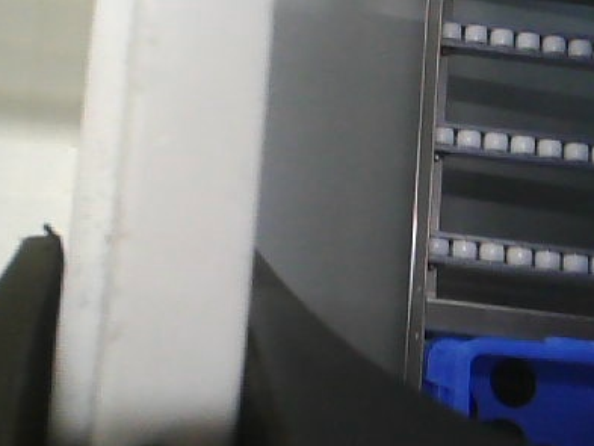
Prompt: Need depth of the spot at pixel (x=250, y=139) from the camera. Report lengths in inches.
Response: 3.3

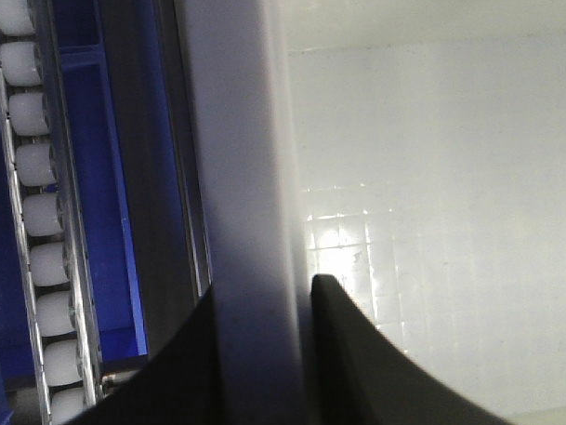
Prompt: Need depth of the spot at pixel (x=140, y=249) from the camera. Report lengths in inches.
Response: 12.8

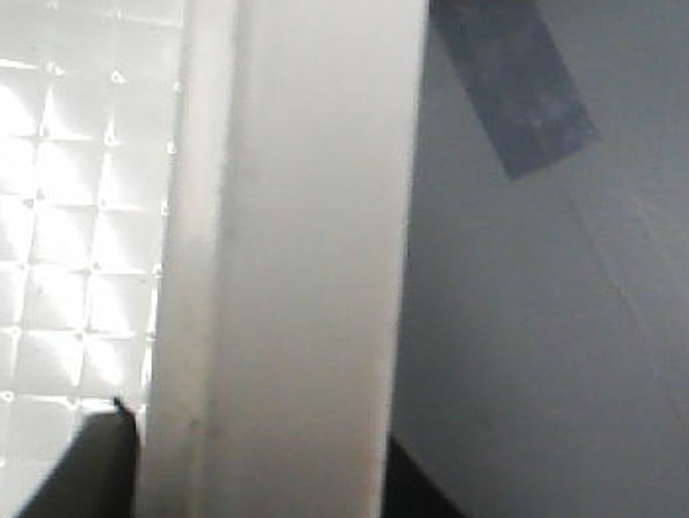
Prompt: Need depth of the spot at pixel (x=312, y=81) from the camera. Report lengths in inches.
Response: 3.2

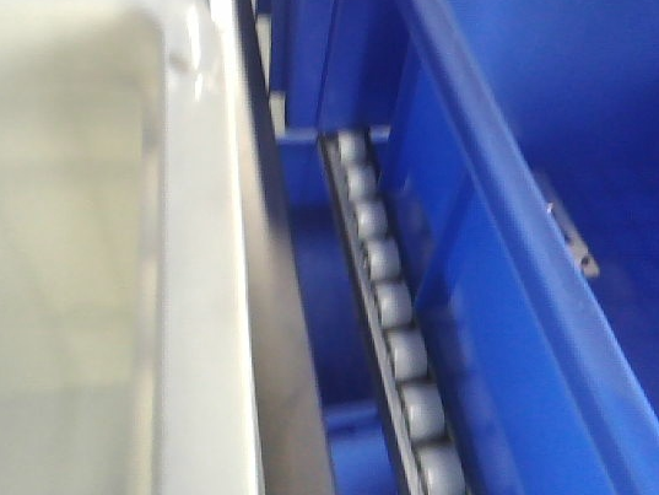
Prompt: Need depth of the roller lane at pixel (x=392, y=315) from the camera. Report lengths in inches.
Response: 17.0

